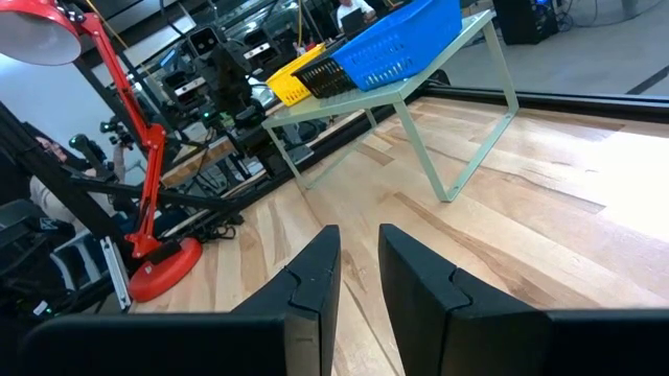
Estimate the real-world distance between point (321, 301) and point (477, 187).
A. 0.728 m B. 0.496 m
B.
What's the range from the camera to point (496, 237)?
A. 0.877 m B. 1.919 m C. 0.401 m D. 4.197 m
C.
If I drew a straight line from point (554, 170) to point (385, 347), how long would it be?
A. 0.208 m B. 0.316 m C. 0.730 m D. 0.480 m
B.
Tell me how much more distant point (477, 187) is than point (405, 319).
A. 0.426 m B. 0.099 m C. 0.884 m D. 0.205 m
A.
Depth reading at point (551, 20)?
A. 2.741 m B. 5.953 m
A.
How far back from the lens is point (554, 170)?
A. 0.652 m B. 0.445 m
B.
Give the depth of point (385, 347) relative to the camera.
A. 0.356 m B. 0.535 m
A.
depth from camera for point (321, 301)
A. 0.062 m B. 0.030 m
A.
